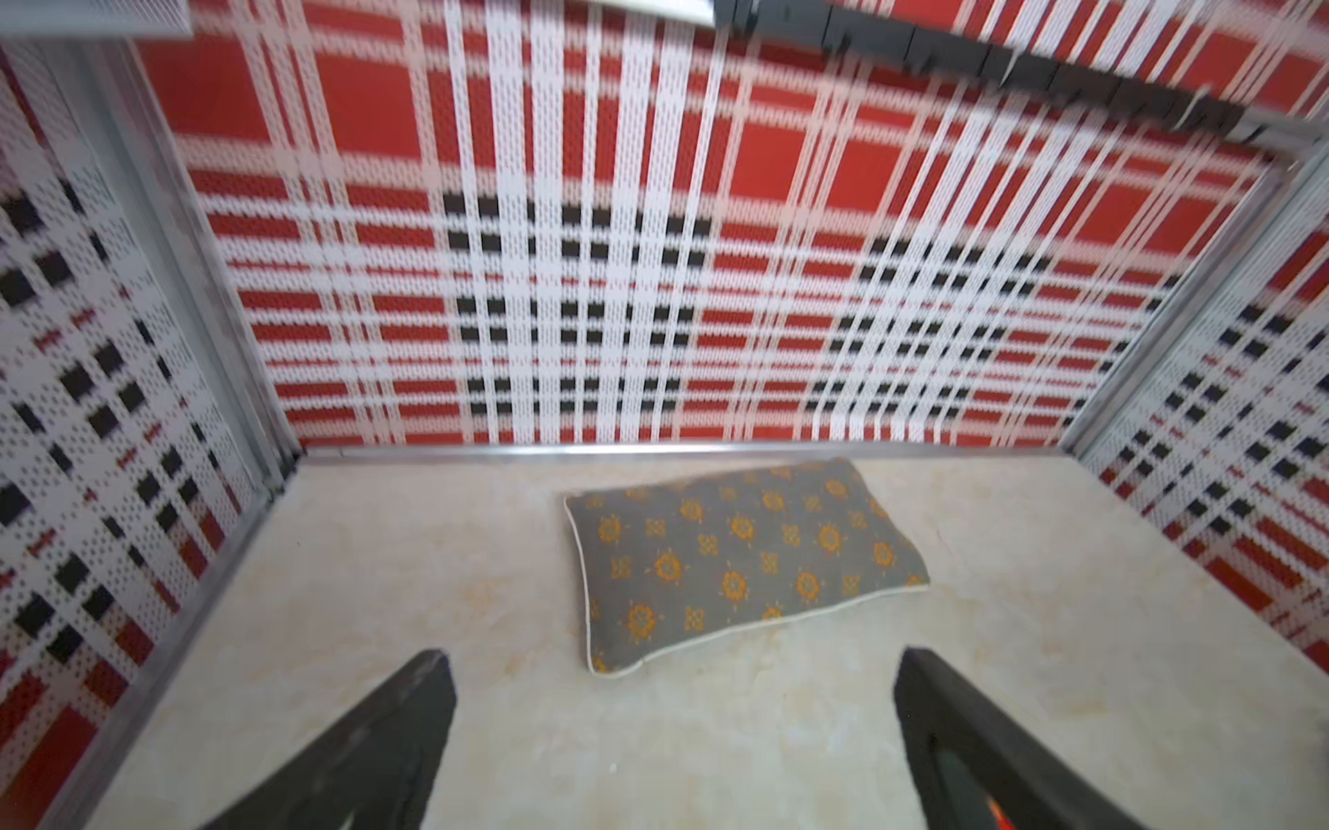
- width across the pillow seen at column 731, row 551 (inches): 5.9
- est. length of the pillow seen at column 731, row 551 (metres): 0.343
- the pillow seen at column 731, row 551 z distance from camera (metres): 0.443
